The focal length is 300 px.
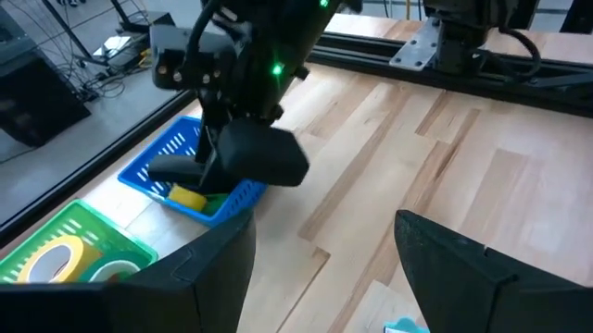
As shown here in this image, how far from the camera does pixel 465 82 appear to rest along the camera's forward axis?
1.285ft

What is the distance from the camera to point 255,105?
0.25 metres

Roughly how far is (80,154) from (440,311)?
2.44 metres

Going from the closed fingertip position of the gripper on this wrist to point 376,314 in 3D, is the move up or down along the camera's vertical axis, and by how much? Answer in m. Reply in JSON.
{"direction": "down", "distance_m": 0.101}

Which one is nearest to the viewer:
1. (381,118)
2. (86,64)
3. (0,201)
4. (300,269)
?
(300,269)

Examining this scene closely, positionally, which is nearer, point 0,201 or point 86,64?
point 0,201

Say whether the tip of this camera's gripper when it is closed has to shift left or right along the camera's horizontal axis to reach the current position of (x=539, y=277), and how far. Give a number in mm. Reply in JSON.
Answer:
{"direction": "right", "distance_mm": 38}

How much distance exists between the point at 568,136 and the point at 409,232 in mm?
350

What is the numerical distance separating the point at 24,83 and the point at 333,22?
2459 millimetres

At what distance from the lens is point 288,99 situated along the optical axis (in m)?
0.47

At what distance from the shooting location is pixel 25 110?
81.54 inches

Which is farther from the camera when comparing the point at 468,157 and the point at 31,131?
the point at 31,131

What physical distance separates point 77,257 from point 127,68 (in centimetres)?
303.4

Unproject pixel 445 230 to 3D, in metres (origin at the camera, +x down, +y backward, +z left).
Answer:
(0.018, -0.086, -0.042)

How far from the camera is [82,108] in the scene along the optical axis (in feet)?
7.81

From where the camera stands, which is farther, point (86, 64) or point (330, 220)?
point (86, 64)

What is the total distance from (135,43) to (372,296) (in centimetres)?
332.6

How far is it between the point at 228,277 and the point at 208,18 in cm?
17.3

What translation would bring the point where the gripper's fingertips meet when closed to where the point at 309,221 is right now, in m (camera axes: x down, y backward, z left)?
(0.036, -0.208, 0.000)

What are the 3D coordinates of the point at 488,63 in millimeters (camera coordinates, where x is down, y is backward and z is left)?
(-141, -395, -252)

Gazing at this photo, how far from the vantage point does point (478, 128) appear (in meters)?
0.36

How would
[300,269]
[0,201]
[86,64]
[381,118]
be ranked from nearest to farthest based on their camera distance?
[300,269]
[381,118]
[0,201]
[86,64]

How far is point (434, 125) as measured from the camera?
0.37 meters

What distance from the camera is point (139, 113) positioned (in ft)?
7.28

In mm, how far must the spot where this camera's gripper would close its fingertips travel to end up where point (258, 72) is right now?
156

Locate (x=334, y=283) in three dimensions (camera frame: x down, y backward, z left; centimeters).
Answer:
(10.3, -27.0, -3.2)

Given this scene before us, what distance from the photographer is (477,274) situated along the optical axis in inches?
2.51
